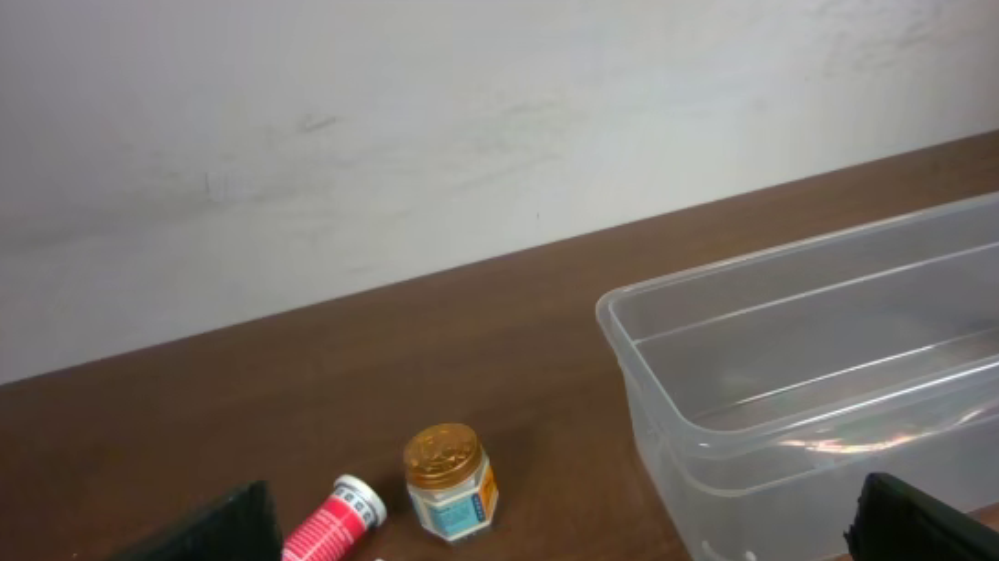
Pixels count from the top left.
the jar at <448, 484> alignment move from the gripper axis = Left by 6.1 centimetres, then down by 13.9 centimetres
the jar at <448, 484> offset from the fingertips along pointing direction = 15.2 centimetres
